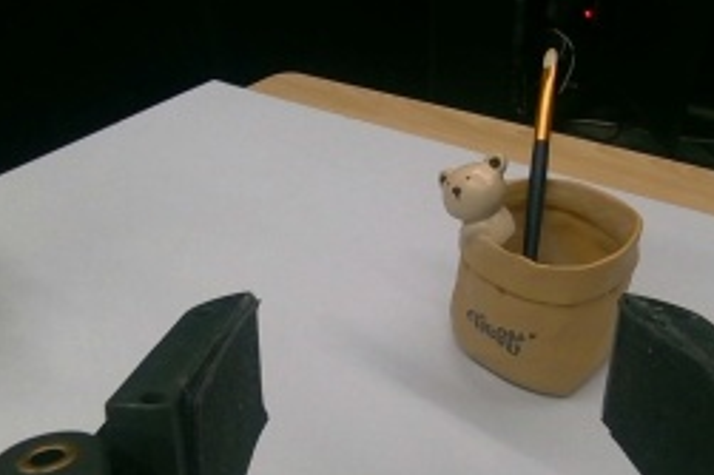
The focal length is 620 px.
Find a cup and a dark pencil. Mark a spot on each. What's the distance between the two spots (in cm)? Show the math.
Cup: at (530, 305), depth ≈ 26.1 cm
Dark pencil: at (539, 160), depth ≈ 28.8 cm
Offset across the image ≈ 6.9 cm
Depth offset = 28.8 − 26.1 = 2.7 cm
Distance = √(offset across the image² + depth offset²) = √(6.9² + 2.7²) = 7.4 cm
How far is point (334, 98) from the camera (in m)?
0.65
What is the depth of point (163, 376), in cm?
7.7
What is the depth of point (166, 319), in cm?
36.9
